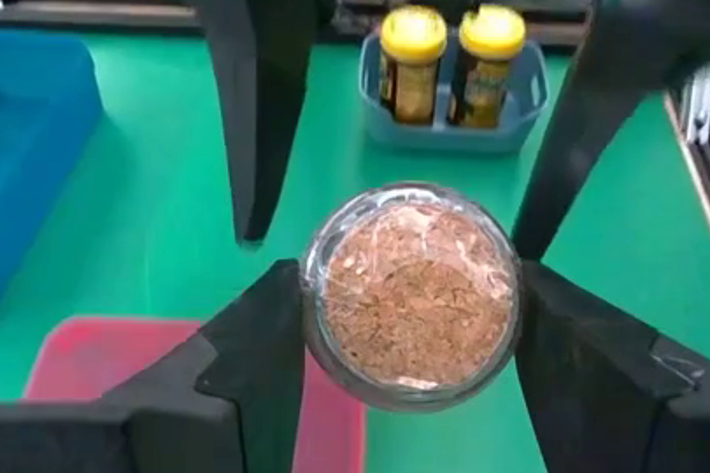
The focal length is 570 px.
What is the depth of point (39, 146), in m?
0.433
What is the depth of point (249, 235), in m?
0.154
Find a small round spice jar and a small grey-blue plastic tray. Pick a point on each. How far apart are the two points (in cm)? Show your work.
Small round spice jar: pixel (411, 270), depth: about 8.8 cm
Small grey-blue plastic tray: pixel (446, 137), depth: about 47.6 cm
Difference across the image: about 8.4 cm
Depth difference = 47.6 - 8.8 = 38.8 cm
Distance = sqrt(difference across the image^2 + depth difference^2) = sqrt(8.4^2 + 38.8^2) = 39.7 cm
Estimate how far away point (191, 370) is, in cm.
6.5
